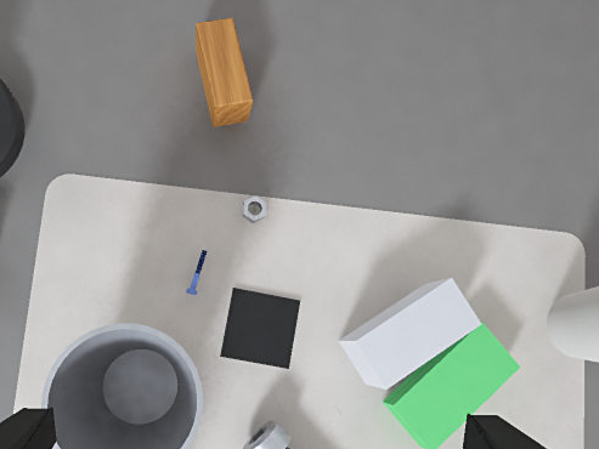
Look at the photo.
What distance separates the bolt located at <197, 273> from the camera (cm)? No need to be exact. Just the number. 38
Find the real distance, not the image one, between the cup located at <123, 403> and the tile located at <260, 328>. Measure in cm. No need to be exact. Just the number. 11
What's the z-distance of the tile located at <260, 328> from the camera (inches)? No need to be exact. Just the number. 15
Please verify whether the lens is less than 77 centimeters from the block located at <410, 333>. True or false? true
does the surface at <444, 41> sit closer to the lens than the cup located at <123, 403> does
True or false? false
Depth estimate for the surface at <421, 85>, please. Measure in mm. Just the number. 452
